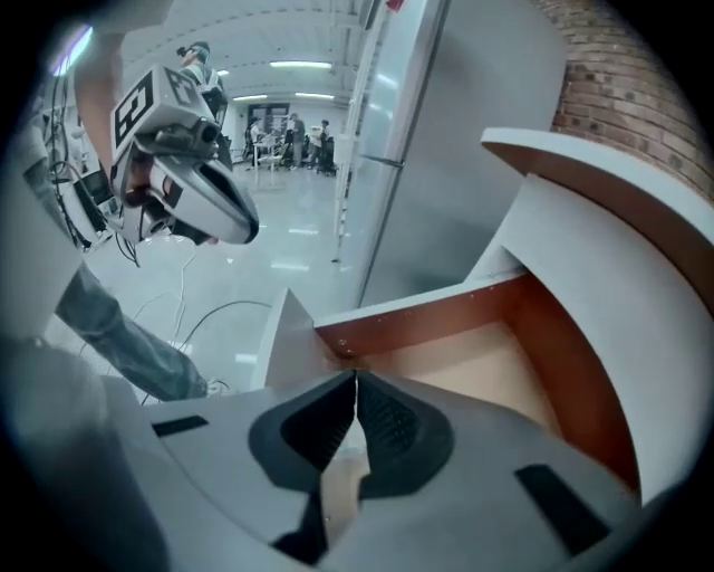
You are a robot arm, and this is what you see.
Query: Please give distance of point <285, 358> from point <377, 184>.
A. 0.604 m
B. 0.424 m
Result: B. 0.424 m
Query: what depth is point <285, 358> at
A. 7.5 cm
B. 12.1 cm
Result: B. 12.1 cm
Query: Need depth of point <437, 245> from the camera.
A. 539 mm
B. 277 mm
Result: A. 539 mm
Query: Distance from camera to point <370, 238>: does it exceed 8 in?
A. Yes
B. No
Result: A. Yes
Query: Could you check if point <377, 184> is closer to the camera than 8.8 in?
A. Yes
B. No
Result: B. No
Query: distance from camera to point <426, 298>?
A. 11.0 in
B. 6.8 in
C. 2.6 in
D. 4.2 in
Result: B. 6.8 in
